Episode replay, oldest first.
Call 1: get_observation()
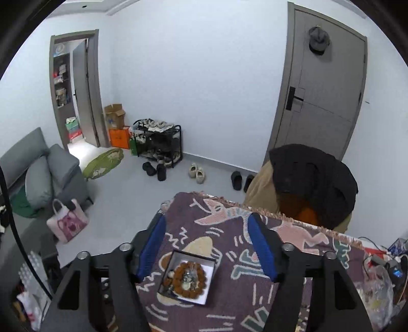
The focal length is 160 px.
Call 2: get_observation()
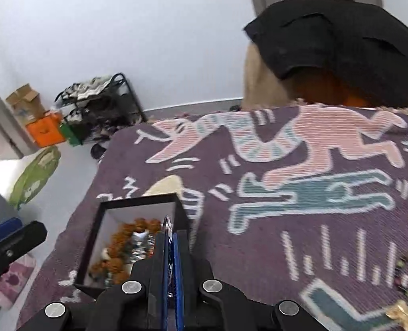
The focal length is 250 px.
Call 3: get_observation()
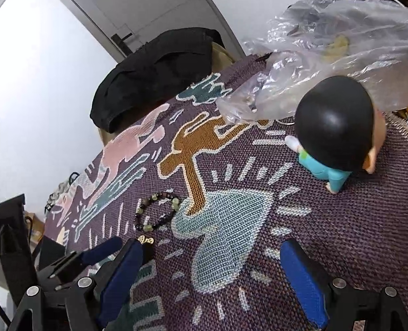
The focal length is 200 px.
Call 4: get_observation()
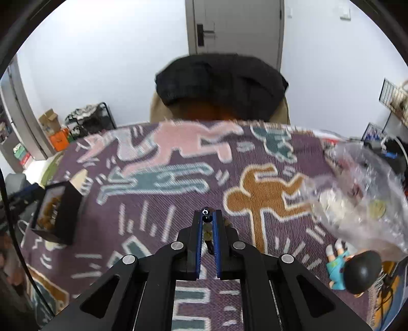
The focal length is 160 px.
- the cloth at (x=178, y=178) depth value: 29 cm.
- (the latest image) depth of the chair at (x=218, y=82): 48 cm.
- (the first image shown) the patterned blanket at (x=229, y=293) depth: 30 cm.
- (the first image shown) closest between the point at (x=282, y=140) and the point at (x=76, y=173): The point at (x=76, y=173).
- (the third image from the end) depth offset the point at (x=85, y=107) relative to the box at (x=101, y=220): 147 cm.
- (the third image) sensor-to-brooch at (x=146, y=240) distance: 23 cm.
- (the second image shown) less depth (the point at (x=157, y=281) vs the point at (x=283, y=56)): The point at (x=157, y=281).
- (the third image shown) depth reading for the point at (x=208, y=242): 18 cm.
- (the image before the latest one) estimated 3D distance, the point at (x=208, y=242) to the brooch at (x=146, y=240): 9 cm.
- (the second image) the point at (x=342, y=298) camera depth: 19 cm.
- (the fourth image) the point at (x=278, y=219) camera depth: 23 cm.
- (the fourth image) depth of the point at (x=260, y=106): 46 cm.
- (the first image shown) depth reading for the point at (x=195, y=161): 206 cm.
